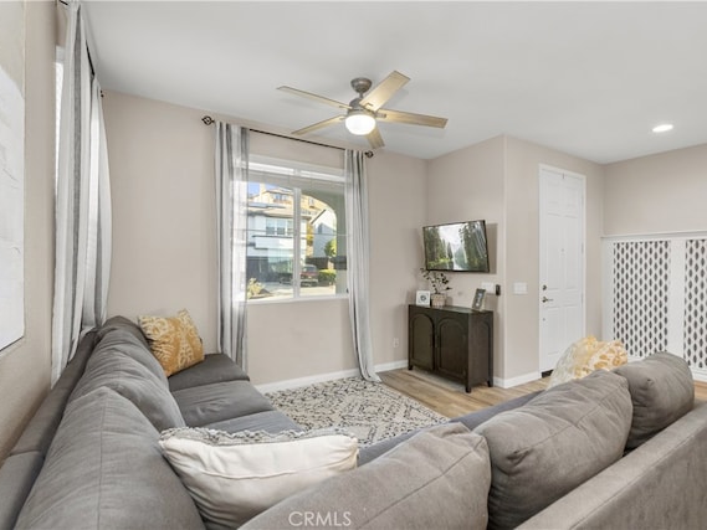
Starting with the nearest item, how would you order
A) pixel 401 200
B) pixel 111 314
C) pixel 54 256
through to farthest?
1. pixel 54 256
2. pixel 111 314
3. pixel 401 200

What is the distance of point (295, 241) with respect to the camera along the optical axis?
3875mm

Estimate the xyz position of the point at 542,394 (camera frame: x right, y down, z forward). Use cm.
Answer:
(70, 47, 131)

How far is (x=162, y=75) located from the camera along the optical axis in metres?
2.74

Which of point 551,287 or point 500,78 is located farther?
point 551,287

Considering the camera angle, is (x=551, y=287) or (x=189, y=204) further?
(x=551, y=287)

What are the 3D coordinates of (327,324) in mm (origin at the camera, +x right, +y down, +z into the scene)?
(-278, 659, 4032)

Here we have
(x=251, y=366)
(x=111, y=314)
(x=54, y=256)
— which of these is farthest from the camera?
(x=251, y=366)

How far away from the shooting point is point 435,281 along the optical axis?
181 inches

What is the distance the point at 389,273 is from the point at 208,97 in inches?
103

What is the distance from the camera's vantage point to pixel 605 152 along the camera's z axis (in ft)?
13.9

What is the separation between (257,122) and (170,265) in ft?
5.17

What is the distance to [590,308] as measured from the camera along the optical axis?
15.3 feet

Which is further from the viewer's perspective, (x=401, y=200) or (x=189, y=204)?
(x=401, y=200)

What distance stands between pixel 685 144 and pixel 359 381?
4.49 meters

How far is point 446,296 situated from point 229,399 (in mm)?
2997

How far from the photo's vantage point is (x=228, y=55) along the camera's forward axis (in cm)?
244

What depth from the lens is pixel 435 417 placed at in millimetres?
3073

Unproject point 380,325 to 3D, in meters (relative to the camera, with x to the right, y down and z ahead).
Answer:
(0.34, 0.74, 4.41)

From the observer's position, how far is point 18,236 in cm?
108

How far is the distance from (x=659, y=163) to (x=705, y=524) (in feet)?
14.6

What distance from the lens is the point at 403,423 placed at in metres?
2.96

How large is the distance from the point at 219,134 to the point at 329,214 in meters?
1.34
